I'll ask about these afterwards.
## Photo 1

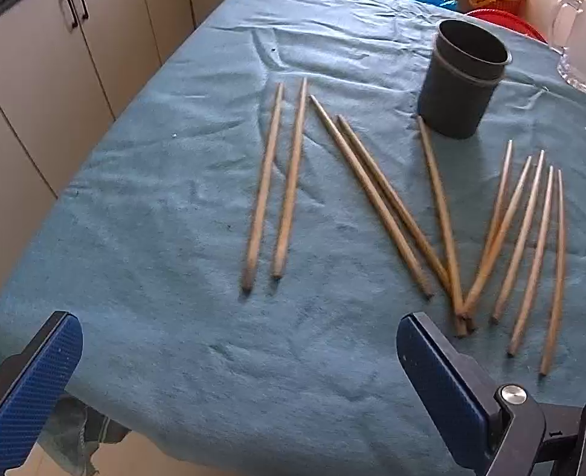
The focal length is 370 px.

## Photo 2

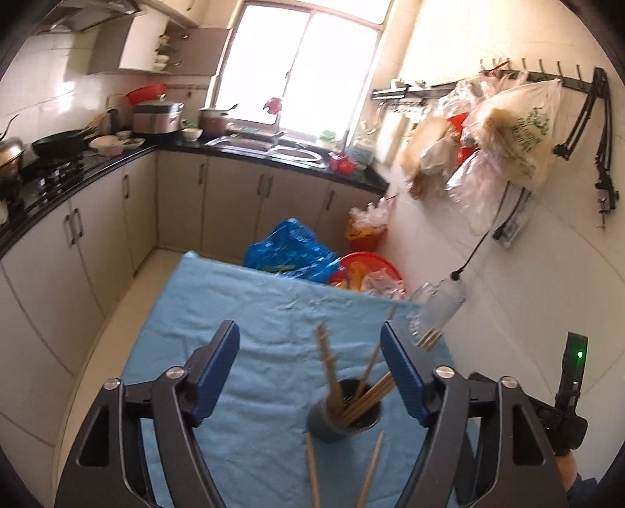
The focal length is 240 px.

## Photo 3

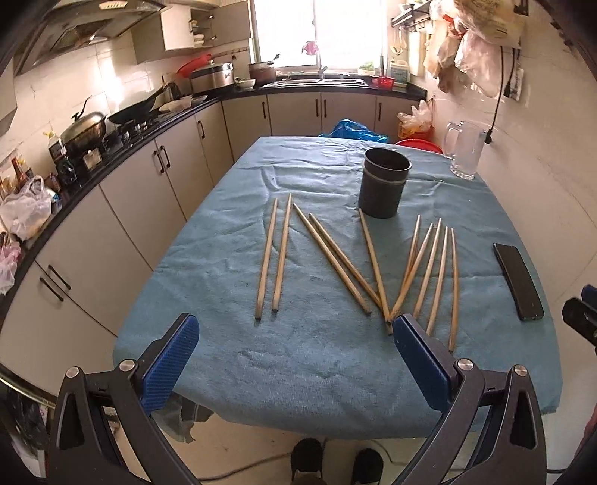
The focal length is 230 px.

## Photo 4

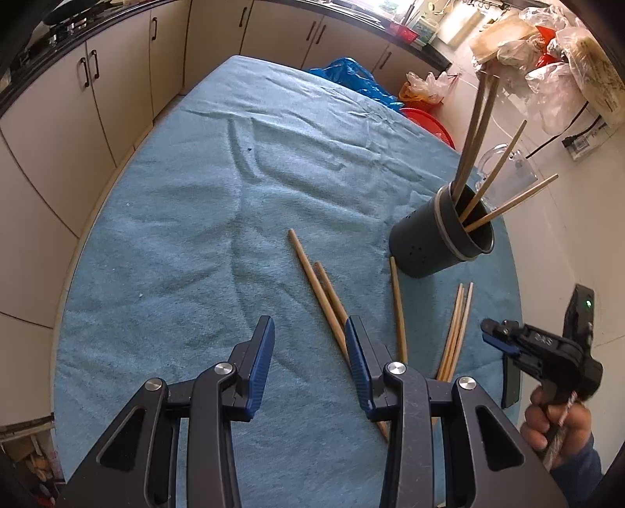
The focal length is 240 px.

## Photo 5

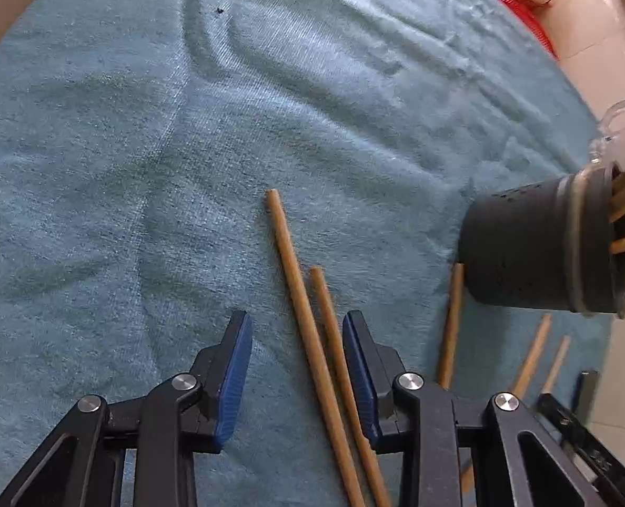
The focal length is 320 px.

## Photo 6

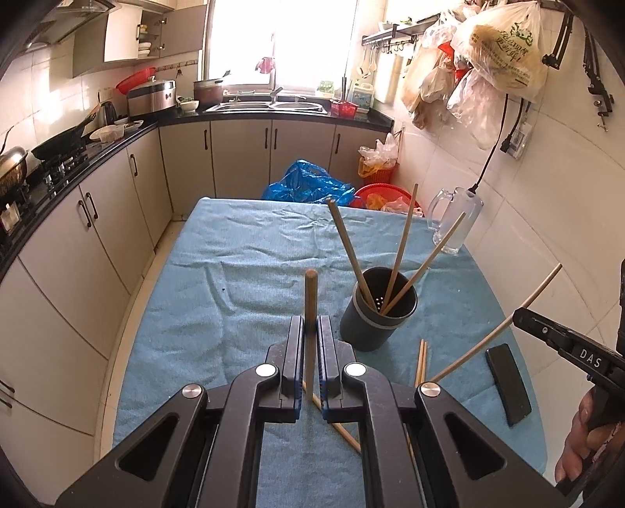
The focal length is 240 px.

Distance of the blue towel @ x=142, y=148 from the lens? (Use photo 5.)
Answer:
4.9 inches
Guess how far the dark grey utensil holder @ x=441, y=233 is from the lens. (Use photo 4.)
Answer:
7.9 inches
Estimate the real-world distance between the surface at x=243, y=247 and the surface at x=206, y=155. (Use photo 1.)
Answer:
4.1 inches
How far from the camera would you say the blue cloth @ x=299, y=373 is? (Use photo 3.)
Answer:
8.5 inches
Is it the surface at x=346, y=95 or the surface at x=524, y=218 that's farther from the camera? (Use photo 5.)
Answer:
The surface at x=346, y=95
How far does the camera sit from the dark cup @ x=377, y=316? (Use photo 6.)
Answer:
10.4 inches
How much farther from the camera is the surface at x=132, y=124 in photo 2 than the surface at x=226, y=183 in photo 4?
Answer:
29.9 inches
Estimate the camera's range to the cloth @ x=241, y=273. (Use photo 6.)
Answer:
15.9 inches
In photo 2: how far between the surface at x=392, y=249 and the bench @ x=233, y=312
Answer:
38.2 inches
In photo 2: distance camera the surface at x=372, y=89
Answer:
56.6 inches
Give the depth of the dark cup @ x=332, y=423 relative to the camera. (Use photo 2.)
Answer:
10.1 inches
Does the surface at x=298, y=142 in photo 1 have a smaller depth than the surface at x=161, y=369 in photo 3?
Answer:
Nope
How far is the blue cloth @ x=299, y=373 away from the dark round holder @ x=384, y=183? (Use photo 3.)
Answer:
11.5 inches
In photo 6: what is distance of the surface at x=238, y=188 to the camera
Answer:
58.5 inches
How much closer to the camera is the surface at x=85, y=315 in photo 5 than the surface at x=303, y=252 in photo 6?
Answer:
13.9 inches
